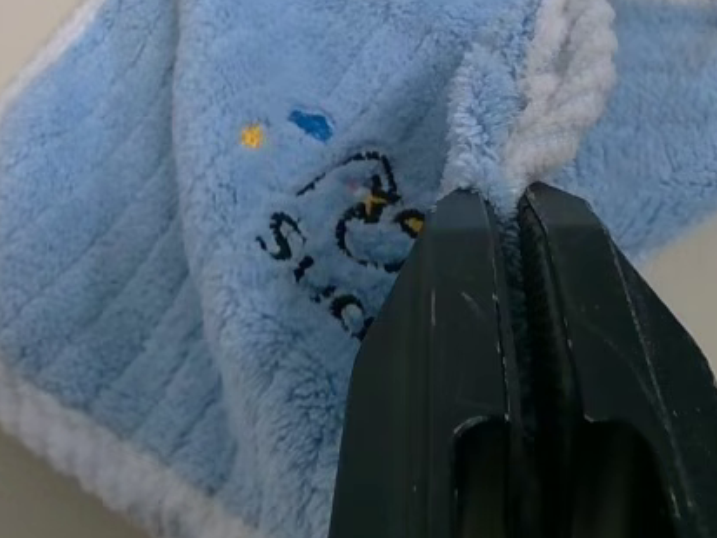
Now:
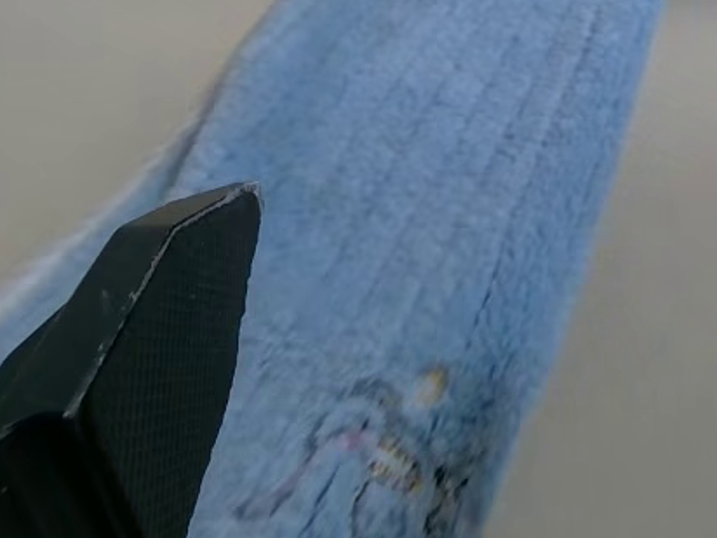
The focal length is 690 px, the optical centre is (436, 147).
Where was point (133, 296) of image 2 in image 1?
on the gripper
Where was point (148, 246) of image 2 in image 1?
on the gripper
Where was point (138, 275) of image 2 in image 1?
on the gripper
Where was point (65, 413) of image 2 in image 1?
on the gripper
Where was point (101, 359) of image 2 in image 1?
on the gripper
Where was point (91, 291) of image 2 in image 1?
on the gripper
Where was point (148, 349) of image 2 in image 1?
on the gripper
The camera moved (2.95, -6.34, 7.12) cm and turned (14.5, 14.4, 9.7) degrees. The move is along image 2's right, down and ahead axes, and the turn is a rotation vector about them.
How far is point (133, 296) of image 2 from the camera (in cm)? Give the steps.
Match in image 1: it moves with the camera, so can't triangulate
Depth: about 6.4 cm
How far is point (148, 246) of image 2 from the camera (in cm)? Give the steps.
Match in image 1: it moves with the camera, so can't triangulate
Depth: about 7.1 cm
